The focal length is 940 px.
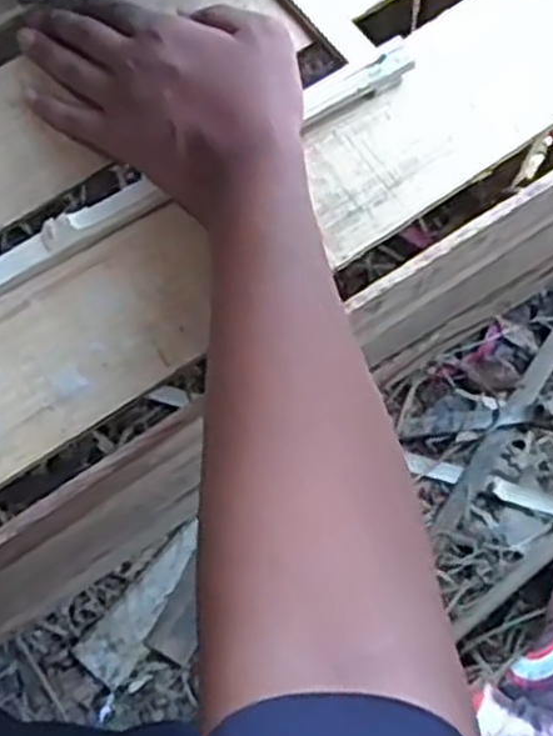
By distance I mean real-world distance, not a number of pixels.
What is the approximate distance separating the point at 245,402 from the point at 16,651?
0.509 metres

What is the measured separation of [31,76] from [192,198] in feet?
0.424

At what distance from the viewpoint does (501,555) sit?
0.817m

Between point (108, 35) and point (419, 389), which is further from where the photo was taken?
point (419, 389)

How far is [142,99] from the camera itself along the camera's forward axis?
47.7 centimetres

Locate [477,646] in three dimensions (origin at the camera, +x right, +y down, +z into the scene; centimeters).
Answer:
(16.5, 22.7, 80.9)

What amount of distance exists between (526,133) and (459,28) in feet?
0.251

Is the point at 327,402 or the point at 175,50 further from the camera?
the point at 175,50

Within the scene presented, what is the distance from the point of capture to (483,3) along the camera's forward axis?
531 millimetres

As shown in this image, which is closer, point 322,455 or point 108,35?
point 322,455

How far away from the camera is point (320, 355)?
39.8 cm

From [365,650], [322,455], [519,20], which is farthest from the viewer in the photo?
[519,20]

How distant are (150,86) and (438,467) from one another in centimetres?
47.3

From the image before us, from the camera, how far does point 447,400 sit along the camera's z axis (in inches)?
33.21

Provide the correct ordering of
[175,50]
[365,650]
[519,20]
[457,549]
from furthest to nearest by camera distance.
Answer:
[457,549]
[519,20]
[175,50]
[365,650]

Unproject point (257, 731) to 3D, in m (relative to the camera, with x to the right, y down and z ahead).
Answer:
(-0.006, 0.109, 0.296)

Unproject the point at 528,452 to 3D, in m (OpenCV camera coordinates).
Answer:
(0.216, 0.071, 0.828)

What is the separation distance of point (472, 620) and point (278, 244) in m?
0.476

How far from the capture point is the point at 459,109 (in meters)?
0.516

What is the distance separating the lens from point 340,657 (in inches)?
12.57

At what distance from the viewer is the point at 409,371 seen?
0.846 m

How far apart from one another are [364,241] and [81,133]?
16.5 centimetres

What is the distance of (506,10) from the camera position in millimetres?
528
